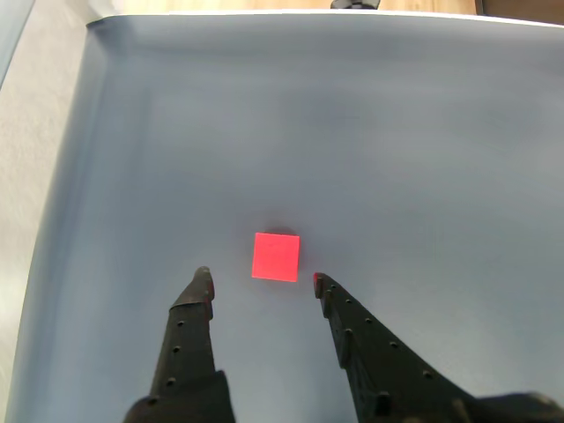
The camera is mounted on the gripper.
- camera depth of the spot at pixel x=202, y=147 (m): 0.190
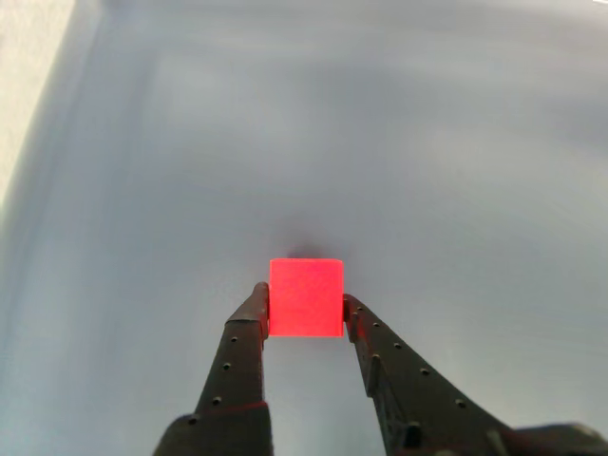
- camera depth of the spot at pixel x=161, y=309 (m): 0.153
